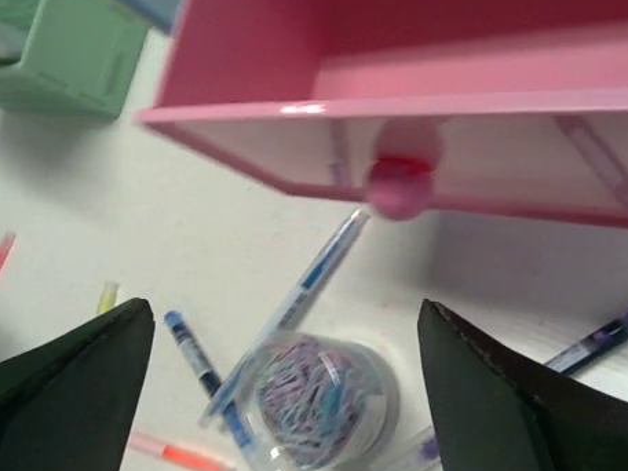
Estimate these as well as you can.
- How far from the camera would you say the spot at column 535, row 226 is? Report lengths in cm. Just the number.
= 24
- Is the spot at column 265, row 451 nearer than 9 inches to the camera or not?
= No.
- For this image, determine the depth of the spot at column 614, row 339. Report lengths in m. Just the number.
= 0.21
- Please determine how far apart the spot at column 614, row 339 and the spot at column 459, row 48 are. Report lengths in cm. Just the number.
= 13
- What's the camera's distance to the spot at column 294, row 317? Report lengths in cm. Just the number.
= 31
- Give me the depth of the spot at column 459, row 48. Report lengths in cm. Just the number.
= 19
